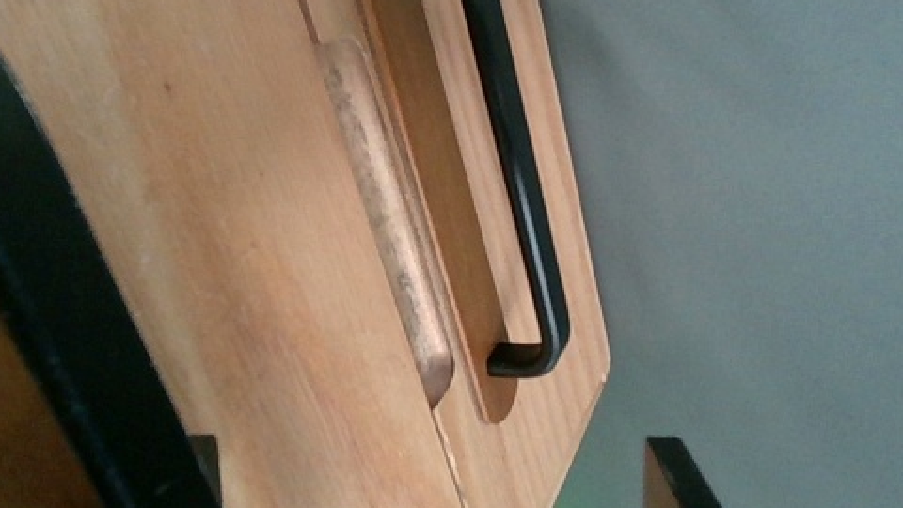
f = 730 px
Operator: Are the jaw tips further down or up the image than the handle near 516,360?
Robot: down
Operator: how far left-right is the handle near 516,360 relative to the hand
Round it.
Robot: 3 centimetres to the right
